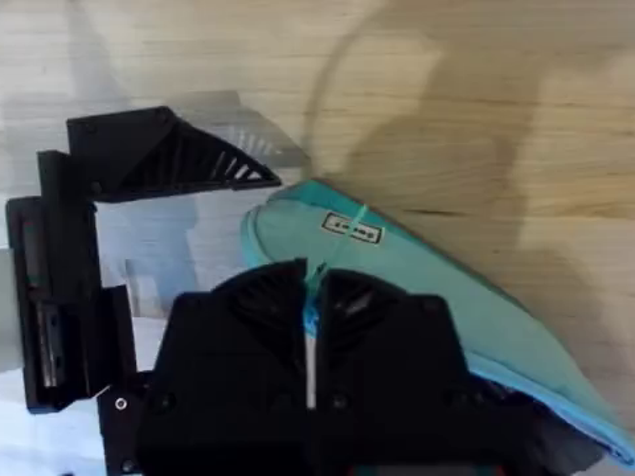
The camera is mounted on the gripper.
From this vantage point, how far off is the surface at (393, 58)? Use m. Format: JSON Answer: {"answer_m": 0.282}
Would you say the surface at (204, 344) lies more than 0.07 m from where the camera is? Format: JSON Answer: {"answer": true}
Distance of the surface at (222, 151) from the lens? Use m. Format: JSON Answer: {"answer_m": 0.244}
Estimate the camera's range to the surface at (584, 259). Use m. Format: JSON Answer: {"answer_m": 0.289}
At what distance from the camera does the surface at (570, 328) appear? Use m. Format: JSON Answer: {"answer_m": 0.300}
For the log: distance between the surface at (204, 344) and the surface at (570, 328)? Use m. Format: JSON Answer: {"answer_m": 0.258}
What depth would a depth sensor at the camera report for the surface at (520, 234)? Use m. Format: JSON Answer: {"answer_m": 0.293}
